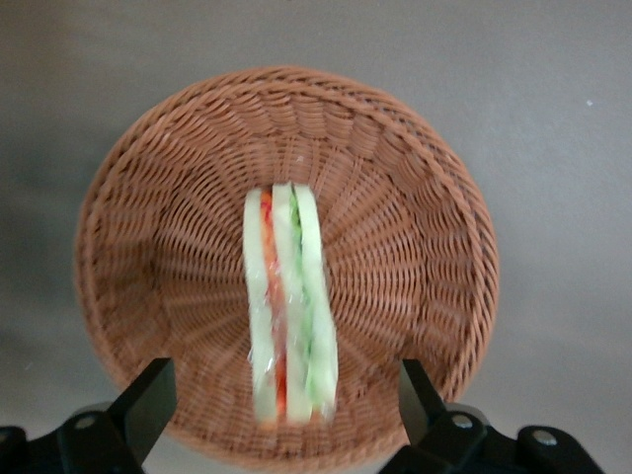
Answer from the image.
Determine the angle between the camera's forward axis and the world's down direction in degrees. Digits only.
12
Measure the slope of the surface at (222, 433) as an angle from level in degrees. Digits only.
58
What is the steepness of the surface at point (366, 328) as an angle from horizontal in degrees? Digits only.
3
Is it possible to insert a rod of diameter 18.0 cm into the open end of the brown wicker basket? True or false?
true
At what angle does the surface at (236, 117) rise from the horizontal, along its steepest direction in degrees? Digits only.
61
